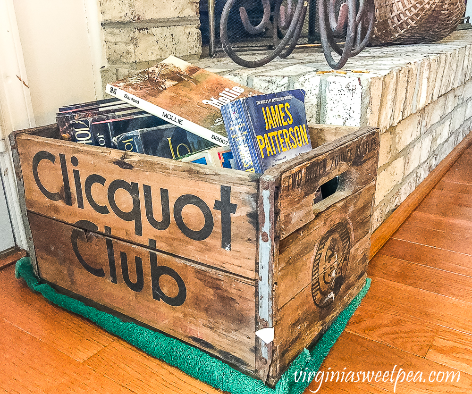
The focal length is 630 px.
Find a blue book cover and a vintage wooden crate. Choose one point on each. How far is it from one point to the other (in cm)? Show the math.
Blue book cover: at (267, 129), depth ≈ 88.0 cm
Vintage wooden crate: at (203, 241), depth ≈ 83.3 cm
Difference in the image plane ≈ 17.6 cm
Depth difference = 88.0 - 83.3 = 4.7 cm
Straight-line distance = √(difference in the image plane² + depth difference²) = √(17.6² + 4.7²) = 18.2 cm
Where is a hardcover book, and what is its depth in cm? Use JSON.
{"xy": [182, 96], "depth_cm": 97.5}
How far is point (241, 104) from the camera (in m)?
0.862
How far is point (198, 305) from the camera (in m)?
0.862
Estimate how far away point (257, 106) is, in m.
0.875
